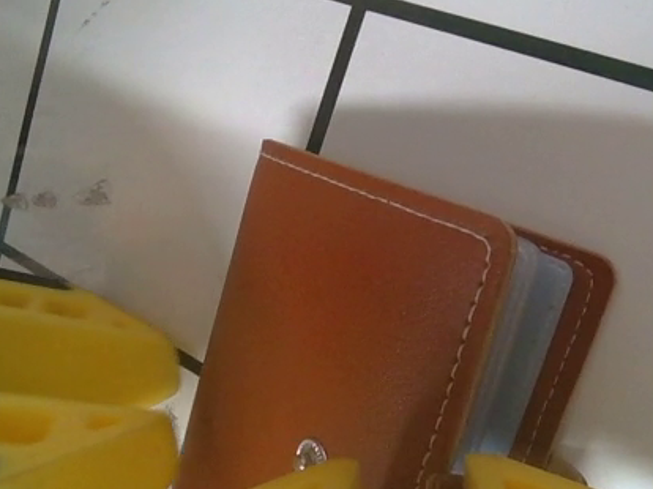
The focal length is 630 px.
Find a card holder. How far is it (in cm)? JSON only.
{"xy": [365, 287], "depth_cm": 11.7}
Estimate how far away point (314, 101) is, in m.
0.146
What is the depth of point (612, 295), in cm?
12.1
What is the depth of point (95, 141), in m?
0.176
